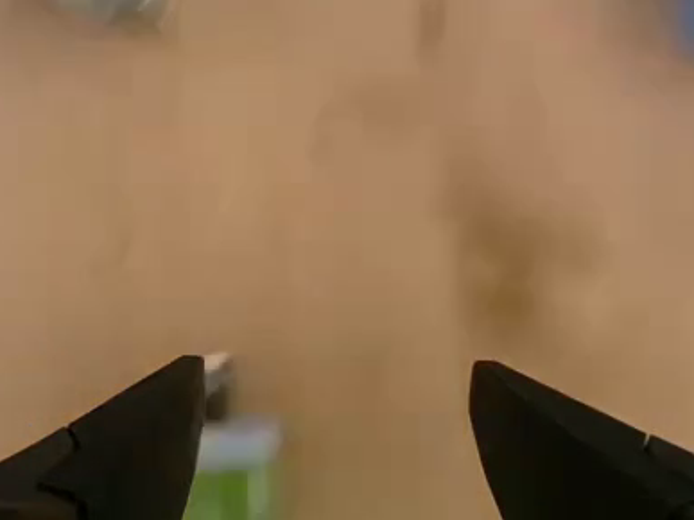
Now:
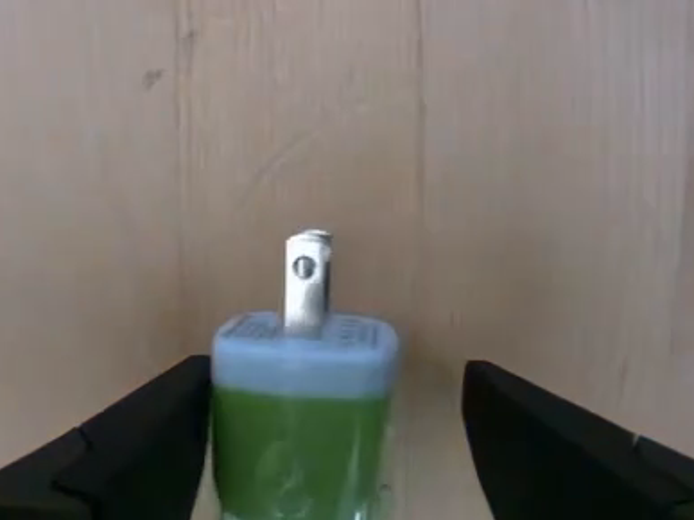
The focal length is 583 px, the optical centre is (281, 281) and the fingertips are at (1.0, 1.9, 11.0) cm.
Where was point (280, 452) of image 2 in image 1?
[201, 509]
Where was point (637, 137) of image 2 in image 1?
[421, 281]
